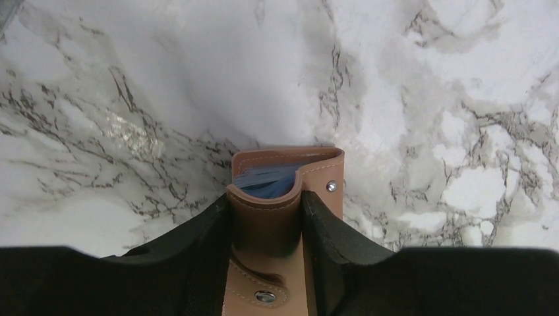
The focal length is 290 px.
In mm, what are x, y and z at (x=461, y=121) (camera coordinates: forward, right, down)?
(177, 112, -25)

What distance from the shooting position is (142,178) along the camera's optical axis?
14.5 cm

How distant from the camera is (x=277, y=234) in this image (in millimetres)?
127

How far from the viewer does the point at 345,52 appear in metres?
0.145

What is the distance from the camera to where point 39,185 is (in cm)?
13.5

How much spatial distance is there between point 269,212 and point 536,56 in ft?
0.621

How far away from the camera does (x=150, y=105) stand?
13.3 cm

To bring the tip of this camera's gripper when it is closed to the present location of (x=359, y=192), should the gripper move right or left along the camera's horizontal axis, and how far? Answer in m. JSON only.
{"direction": "right", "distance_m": 0.056}

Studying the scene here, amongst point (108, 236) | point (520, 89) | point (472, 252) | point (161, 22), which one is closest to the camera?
point (472, 252)

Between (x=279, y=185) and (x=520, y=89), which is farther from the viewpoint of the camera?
(x=520, y=89)

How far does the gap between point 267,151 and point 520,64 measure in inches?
6.41

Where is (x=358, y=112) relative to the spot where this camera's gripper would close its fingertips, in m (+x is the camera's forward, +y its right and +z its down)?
(0.010, 0.050, -0.046)

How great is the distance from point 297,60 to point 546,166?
20.8 centimetres

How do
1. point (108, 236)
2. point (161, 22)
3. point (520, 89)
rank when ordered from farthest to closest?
point (520, 89) > point (108, 236) > point (161, 22)

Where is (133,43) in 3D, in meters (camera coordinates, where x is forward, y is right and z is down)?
(0.123, -0.065, -0.051)

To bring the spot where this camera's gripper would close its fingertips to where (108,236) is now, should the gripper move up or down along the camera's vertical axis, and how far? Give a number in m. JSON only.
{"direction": "down", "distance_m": 0.021}

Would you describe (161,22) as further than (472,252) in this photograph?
Yes

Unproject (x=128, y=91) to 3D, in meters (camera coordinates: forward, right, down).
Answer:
(0.129, -0.070, -0.032)

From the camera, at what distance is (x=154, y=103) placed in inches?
5.25

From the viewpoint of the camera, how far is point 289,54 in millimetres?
139

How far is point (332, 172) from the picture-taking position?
0.155 metres

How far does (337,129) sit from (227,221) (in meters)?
0.081

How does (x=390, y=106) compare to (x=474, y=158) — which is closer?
(x=390, y=106)

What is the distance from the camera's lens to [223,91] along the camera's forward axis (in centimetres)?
13.8

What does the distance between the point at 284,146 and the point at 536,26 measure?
0.163 metres

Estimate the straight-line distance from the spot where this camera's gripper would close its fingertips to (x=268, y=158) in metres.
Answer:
0.020

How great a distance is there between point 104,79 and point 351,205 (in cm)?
14.9
